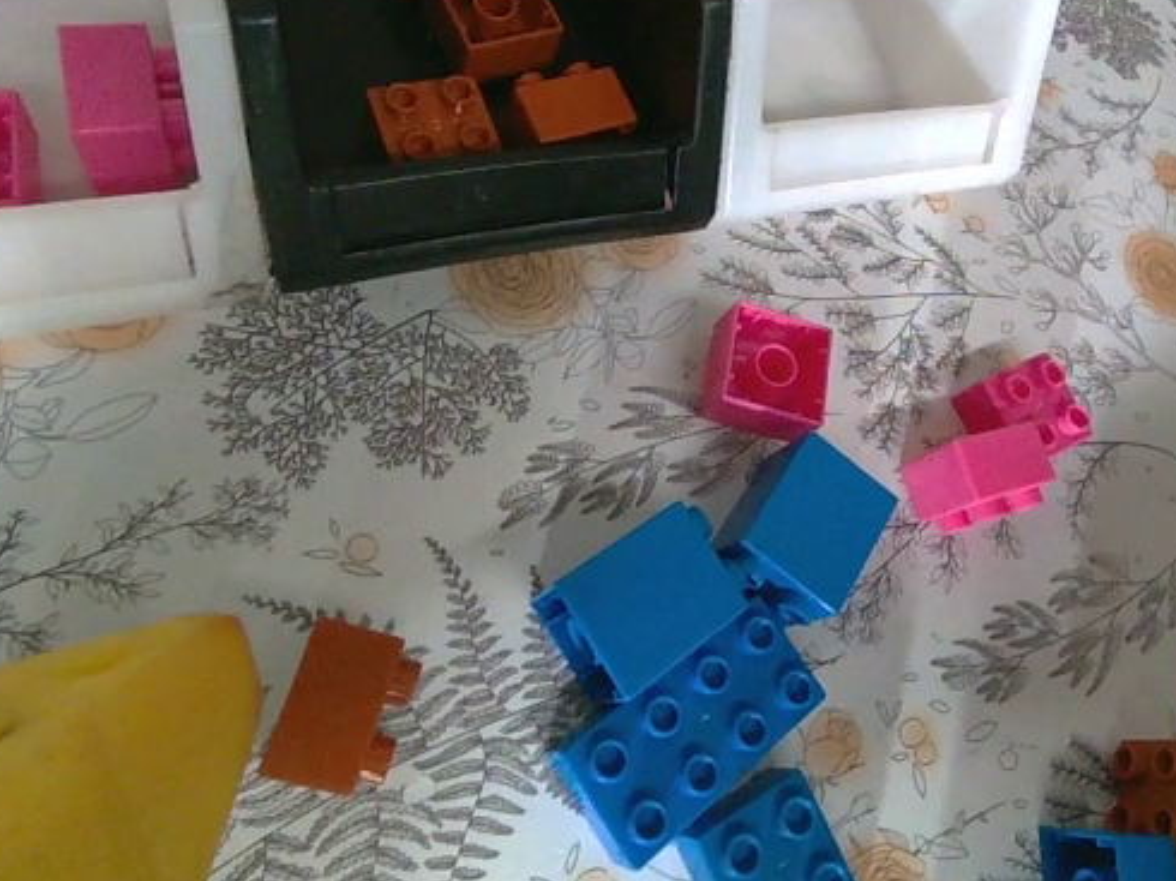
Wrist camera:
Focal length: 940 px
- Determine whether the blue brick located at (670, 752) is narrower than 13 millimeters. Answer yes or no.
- No
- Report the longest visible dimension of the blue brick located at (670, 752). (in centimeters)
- 6.5 centimeters
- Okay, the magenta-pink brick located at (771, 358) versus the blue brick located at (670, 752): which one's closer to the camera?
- The blue brick
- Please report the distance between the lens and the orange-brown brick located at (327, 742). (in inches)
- 7.4 inches
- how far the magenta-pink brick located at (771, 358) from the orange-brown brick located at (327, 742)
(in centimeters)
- 14.8 centimeters
